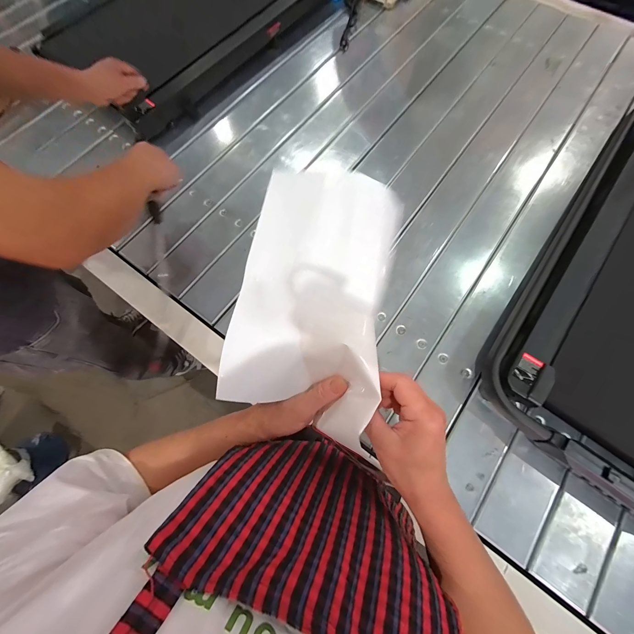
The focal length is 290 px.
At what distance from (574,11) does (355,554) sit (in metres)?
1.731

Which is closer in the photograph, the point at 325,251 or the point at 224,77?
the point at 325,251

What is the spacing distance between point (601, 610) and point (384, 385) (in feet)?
1.951

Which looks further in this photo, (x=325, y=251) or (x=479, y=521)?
(x=479, y=521)

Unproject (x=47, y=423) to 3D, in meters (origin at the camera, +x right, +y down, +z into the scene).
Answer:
(-1.182, 0.465, 1.268)

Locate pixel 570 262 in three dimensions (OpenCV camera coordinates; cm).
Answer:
(51.8, -11.2, 59.1)

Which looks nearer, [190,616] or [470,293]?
[190,616]

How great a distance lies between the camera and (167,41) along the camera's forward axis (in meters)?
1.206

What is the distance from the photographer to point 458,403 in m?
0.559

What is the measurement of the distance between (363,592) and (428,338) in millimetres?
481

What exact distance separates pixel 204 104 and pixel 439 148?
0.677m

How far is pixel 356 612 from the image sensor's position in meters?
0.176

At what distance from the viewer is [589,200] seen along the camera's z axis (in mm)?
668

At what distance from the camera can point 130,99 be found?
714 millimetres

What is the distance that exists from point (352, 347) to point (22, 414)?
1679 millimetres

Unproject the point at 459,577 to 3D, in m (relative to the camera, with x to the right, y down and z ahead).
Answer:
(0.114, 0.209, 0.232)

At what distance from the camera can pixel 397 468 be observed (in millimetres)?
240

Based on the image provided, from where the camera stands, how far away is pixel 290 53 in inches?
36.80

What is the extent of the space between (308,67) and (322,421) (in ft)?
3.652

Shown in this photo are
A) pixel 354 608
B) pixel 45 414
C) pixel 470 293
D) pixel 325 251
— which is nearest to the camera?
pixel 354 608

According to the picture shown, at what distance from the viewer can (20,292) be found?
51.6 centimetres

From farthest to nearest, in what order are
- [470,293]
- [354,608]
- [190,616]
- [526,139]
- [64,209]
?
1. [526,139]
2. [470,293]
3. [64,209]
4. [354,608]
5. [190,616]

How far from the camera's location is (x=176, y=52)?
1250mm
